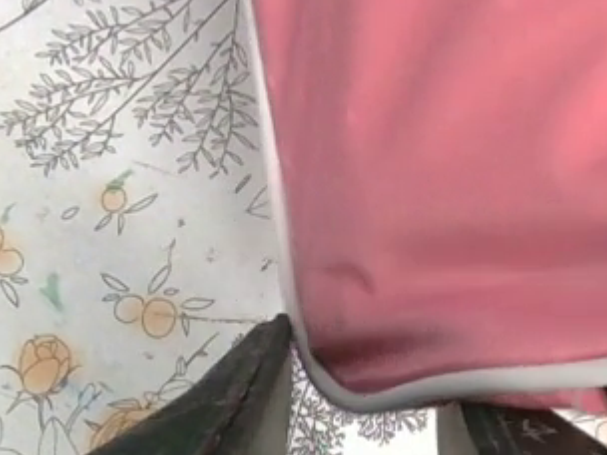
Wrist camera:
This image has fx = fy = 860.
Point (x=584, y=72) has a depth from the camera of 10.6 cm.
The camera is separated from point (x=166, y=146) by 29.3 cm.
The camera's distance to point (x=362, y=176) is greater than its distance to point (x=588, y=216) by 2.1 cm.
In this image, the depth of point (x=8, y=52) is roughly 29.6 cm.
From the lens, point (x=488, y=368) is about 10.7 cm away.
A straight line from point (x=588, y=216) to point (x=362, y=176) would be 3.4 cm long.
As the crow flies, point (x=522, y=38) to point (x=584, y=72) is 1.0 cm.
